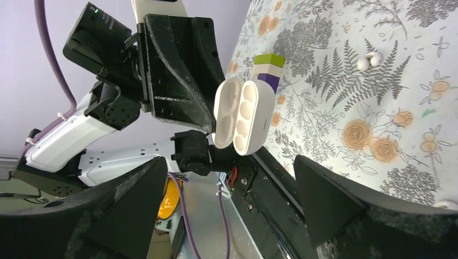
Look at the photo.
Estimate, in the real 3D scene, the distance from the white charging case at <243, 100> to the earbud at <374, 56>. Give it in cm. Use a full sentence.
The Euclidean distance from the white charging case at <243, 100> to the earbud at <374, 56> measures 20.1 centimetres.
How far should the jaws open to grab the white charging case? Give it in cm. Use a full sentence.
The width across the white charging case works out to 4.6 centimetres.
